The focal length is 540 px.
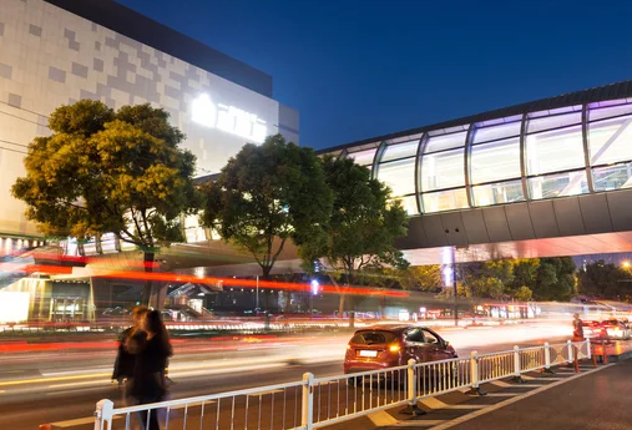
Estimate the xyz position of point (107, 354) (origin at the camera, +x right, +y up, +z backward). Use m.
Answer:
(-6.54, -4.39, -17.46)

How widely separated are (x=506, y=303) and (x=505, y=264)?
28.0 ft

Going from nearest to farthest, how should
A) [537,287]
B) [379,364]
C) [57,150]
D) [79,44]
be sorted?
[379,364]
[57,150]
[79,44]
[537,287]

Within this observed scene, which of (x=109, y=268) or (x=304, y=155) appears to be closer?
(x=304, y=155)

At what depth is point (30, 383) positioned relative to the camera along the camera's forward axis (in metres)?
13.4

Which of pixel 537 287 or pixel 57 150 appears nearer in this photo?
pixel 57 150

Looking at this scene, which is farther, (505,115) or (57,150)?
(505,115)

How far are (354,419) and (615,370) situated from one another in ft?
36.0

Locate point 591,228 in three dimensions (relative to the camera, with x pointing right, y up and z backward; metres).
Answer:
(12.70, -0.63, -24.72)

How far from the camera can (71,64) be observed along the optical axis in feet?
171

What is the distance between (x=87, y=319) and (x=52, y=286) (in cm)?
1609

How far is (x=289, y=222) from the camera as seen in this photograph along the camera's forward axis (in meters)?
25.9

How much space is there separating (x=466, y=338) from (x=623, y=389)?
67.3 ft

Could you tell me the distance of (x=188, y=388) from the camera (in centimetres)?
1312

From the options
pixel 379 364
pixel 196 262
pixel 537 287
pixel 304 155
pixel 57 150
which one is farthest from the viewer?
pixel 537 287

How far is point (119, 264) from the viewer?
49.0 metres

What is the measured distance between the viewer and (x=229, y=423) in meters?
9.08

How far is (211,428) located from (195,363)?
33.1 feet

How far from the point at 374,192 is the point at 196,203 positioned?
969 centimetres

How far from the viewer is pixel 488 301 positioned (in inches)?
2392

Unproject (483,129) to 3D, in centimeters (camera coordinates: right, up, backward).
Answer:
(894, 460, -2872)

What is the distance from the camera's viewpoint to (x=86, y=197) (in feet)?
71.2

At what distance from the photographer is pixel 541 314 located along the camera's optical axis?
202 ft
